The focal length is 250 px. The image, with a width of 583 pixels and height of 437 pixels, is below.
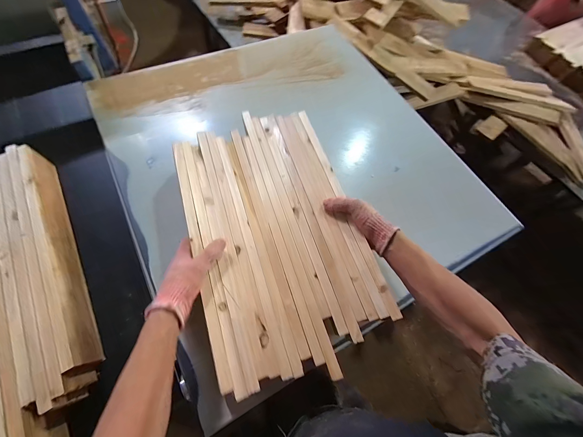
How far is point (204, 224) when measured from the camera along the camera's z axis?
0.477 meters

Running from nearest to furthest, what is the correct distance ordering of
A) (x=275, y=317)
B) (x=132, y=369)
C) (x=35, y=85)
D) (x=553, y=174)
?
1. (x=132, y=369)
2. (x=275, y=317)
3. (x=35, y=85)
4. (x=553, y=174)

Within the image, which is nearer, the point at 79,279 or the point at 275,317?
the point at 275,317

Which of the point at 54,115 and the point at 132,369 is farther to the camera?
the point at 54,115

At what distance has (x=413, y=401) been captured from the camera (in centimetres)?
121.8

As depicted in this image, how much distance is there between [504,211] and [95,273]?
97.6 cm

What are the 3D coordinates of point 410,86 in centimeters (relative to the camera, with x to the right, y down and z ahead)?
(45.7, -50.7, 96.6)

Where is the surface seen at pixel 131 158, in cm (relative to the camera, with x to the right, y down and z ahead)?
(-39.2, -14.6, 61.4)

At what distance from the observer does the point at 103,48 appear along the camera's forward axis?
0.837 metres

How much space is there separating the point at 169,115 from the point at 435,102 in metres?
1.243

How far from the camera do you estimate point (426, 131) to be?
76.7cm

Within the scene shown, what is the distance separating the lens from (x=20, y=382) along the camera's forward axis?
0.375m

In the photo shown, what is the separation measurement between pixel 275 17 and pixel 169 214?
111.7cm

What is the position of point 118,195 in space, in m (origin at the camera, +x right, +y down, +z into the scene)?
(-0.404, -0.055, 0.585)

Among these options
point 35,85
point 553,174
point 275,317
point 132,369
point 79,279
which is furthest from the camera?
point 553,174

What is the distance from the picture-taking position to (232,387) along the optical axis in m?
0.371

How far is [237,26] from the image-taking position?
1.281m

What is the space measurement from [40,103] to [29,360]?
0.679m

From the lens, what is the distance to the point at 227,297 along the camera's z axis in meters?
0.426

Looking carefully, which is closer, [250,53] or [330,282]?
[330,282]

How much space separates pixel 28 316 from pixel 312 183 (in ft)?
1.780

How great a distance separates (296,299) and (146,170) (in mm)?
473

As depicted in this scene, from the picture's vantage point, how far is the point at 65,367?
386mm
